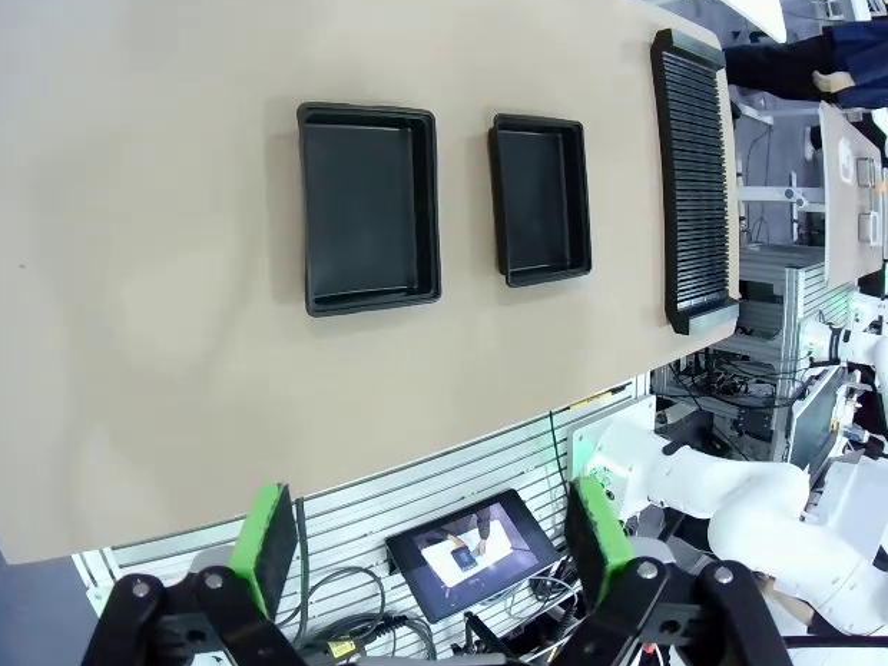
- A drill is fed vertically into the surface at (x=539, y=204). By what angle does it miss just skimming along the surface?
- 89 degrees
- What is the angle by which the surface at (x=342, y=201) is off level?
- 1 degree
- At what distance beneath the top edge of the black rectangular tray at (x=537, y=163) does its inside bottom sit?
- 2.9 cm
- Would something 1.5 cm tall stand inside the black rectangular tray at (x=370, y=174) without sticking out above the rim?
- yep
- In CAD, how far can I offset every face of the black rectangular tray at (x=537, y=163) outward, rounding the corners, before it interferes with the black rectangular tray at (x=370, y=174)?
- 7.2 cm
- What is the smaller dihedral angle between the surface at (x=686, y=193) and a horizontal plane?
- 1 degree
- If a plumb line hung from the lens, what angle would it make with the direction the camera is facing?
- 34 degrees
